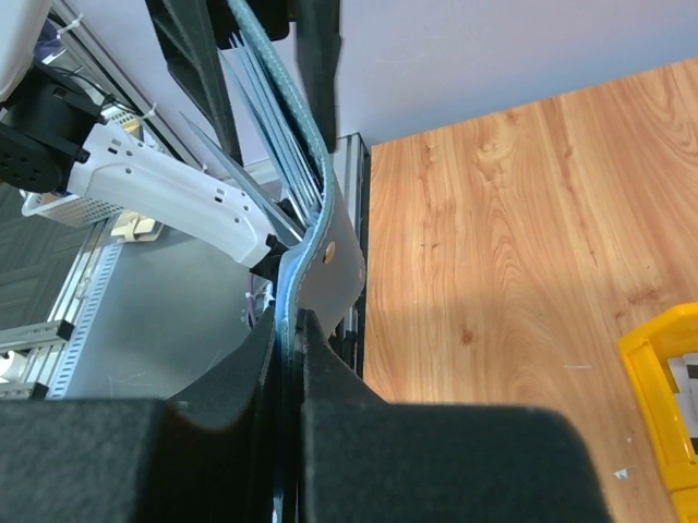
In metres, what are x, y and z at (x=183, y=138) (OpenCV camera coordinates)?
(-0.285, -0.211, 0.785)

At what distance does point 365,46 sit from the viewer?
2.117 feet

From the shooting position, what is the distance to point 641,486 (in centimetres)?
38.5

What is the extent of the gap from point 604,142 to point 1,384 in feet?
3.107

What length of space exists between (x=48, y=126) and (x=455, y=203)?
460 millimetres

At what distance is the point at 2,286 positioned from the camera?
2.576 metres

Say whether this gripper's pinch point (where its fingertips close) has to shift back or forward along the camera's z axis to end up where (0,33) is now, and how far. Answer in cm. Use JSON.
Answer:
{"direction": "forward", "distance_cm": 14.3}

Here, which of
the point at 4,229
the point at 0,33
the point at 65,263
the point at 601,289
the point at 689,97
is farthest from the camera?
the point at 4,229

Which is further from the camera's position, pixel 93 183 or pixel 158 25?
pixel 93 183

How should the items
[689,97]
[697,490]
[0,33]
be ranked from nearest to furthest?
[0,33] → [697,490] → [689,97]

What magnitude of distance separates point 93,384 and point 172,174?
0.417m

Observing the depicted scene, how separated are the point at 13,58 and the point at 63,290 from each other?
2.102ft

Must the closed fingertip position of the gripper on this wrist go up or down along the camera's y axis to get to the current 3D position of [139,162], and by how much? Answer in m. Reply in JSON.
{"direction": "up", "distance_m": 0.109}

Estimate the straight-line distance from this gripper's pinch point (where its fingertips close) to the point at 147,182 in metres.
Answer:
0.324

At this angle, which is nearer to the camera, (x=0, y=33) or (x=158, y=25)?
(x=158, y=25)

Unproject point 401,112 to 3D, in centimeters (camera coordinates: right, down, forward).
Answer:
(8.0, -22.9, 72.8)

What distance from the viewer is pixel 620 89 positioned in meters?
0.624

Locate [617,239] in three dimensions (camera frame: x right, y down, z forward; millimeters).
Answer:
(278, -23, 509)

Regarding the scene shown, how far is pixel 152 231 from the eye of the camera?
2.633 ft

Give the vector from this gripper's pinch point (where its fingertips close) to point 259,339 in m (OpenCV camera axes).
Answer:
(-0.004, 0.000, -0.035)

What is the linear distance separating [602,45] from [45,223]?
3.123 m

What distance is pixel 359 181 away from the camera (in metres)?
0.707

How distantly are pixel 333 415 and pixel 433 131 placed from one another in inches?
28.30

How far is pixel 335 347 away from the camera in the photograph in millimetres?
549

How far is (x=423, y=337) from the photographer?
525 millimetres

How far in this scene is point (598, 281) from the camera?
0.492 meters
